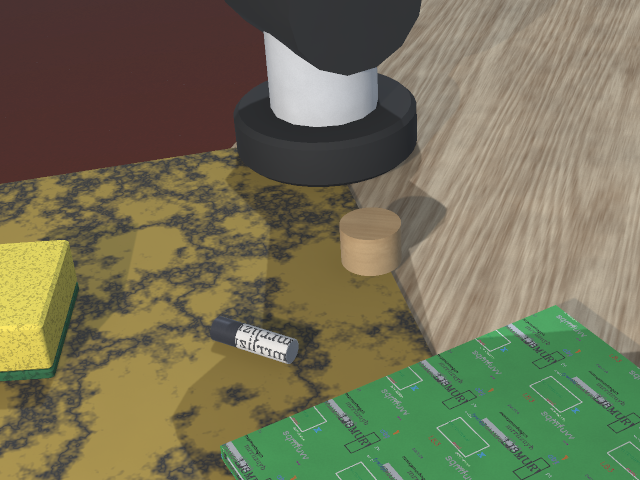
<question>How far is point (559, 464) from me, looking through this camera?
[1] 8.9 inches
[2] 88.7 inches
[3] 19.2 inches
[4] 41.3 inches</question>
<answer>3</answer>
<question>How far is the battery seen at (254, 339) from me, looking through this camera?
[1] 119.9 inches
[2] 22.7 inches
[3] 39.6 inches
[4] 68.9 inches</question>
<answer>2</answer>
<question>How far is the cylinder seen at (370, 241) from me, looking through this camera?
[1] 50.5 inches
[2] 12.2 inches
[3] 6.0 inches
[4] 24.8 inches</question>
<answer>4</answer>
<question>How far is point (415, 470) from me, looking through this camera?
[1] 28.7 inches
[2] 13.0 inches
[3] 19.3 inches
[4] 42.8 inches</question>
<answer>3</answer>
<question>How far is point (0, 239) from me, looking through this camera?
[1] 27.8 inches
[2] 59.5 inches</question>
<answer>1</answer>
